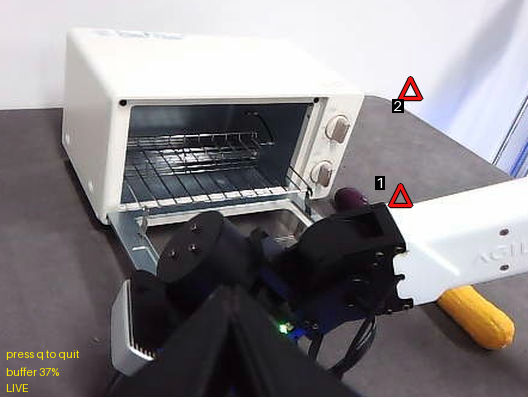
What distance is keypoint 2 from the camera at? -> Approximately 1456 millimeters.
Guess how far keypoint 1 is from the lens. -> Approximately 963 millimeters.
